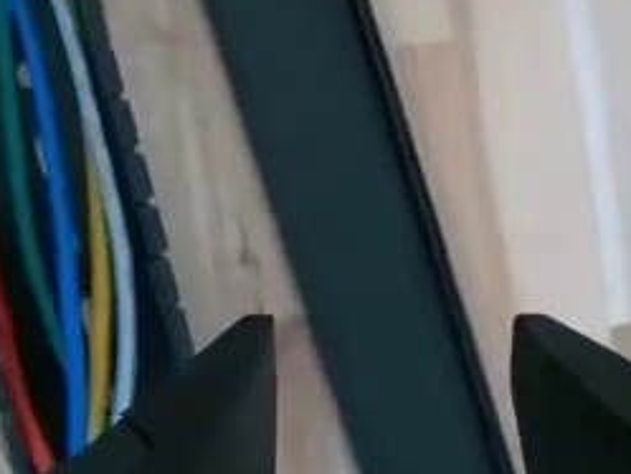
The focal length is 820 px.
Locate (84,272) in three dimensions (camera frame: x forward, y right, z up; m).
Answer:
(0.248, -0.069, -0.010)

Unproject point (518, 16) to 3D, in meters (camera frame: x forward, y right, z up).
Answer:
(0.285, 0.071, 0.077)

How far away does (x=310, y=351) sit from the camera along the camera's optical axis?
0.873 ft

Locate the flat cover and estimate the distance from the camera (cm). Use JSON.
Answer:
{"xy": [338, 171], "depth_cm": 26.9}

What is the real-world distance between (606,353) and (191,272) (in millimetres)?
180

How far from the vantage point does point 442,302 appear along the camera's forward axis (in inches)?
10.91

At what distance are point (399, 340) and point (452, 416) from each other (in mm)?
32

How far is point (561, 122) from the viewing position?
289mm

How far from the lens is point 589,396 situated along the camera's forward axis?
0.084m

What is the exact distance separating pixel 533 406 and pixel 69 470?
0.058 m

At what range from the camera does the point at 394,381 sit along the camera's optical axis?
27.3 cm

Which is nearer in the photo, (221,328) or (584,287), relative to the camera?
(221,328)

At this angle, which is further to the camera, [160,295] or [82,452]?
[160,295]

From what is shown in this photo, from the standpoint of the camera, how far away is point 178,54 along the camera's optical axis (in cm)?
25.7

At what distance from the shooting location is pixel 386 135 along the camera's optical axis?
27.3 cm

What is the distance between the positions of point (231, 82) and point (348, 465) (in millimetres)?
128

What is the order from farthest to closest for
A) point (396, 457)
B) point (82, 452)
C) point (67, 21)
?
point (396, 457), point (67, 21), point (82, 452)

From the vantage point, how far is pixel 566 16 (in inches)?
11.40
